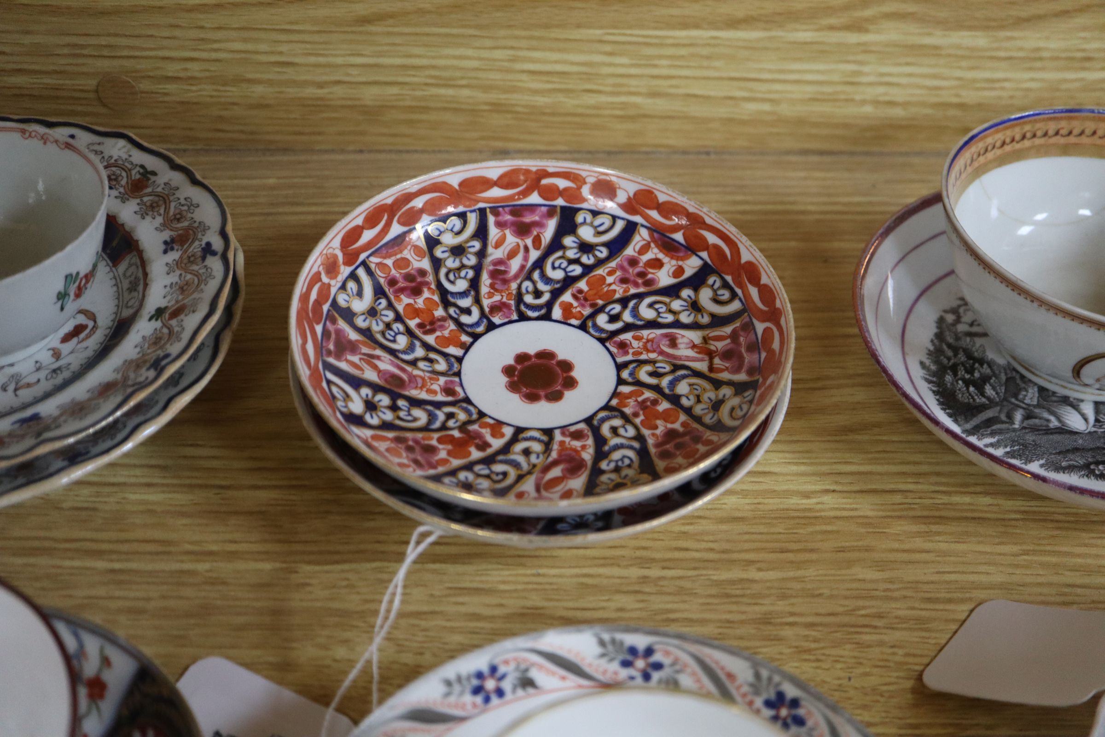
At its longest, the imari pattern saucer seen at [538, 334] measures roughly one hundred thirty-nine millimetres.
